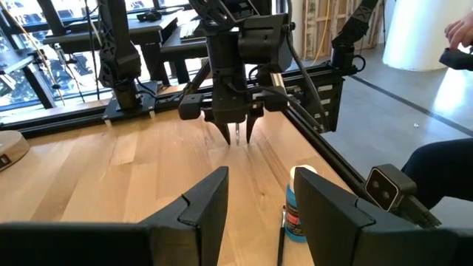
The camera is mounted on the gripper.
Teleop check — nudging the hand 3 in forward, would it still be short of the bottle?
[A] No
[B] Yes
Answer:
B
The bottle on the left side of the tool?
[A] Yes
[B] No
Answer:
B
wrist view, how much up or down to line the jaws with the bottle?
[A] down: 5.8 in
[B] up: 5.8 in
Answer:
A
